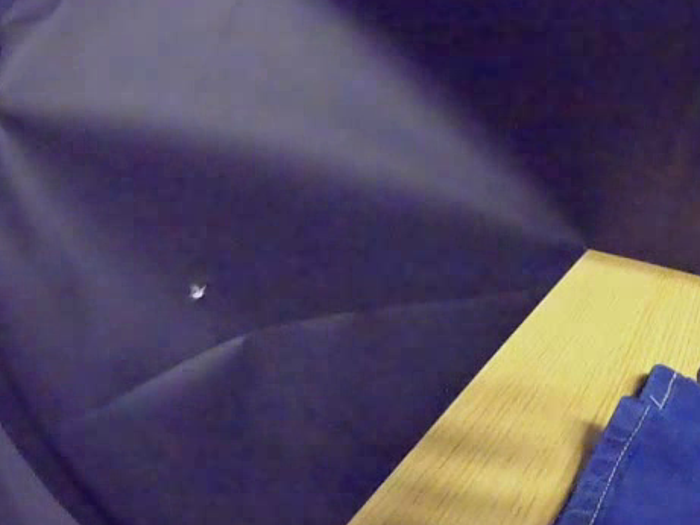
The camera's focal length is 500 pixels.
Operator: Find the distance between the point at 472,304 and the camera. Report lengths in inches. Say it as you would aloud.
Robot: fifteen inches
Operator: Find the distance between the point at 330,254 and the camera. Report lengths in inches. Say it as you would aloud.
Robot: fifteen inches
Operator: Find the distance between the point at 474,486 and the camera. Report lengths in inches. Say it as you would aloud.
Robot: seven inches
